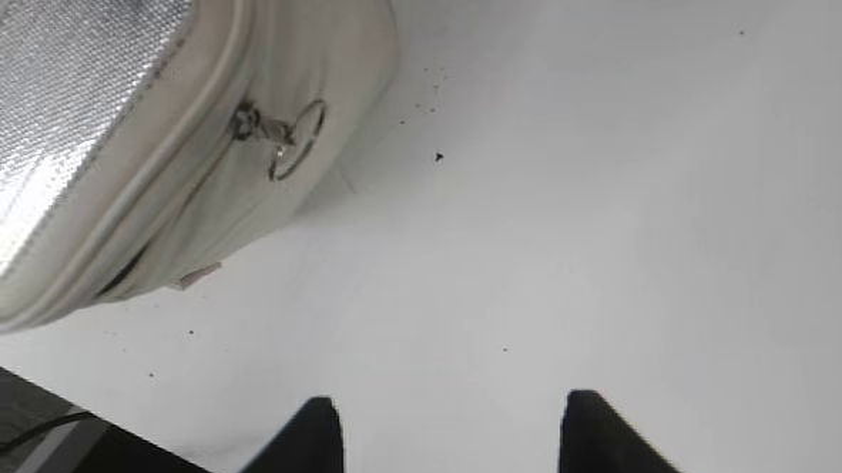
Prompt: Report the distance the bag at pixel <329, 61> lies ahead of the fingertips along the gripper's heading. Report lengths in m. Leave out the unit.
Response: 0.157

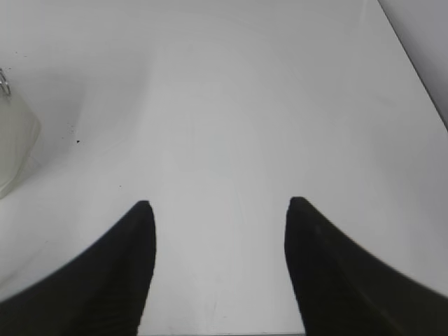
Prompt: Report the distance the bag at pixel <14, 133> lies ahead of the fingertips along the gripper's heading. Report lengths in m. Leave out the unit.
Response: 0.260

